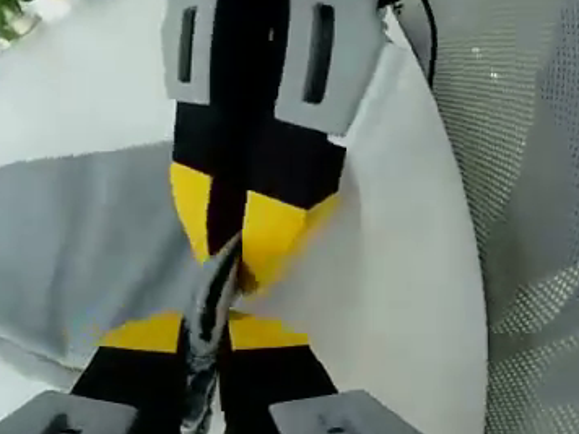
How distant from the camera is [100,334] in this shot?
0.579 ft

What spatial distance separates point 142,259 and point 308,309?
103 mm

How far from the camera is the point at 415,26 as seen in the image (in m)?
0.262

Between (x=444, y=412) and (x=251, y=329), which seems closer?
(x=251, y=329)

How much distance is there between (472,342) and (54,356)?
9.68 inches

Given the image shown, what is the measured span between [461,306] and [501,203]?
66 mm

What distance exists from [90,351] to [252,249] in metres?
0.138

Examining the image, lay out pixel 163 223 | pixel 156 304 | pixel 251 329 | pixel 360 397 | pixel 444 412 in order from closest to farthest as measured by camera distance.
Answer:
pixel 360 397
pixel 251 329
pixel 444 412
pixel 156 304
pixel 163 223

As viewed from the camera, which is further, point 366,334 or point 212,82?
point 366,334

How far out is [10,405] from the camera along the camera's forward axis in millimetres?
169

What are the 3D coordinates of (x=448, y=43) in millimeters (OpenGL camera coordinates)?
(139, 133, -238)

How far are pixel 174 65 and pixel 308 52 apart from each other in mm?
54

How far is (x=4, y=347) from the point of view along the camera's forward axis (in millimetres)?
193

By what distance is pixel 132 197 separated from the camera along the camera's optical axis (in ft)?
0.719

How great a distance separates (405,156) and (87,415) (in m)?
0.211

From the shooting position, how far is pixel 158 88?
29.5 cm

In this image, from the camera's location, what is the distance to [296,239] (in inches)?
4.28

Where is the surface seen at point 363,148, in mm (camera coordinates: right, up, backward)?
(50, 43, -221)

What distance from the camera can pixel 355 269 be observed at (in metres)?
0.188

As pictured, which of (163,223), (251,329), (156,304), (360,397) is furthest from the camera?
(163,223)

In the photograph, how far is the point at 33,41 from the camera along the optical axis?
479mm

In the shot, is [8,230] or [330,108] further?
[8,230]

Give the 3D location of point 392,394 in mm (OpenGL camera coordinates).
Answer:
(56, -91, -154)
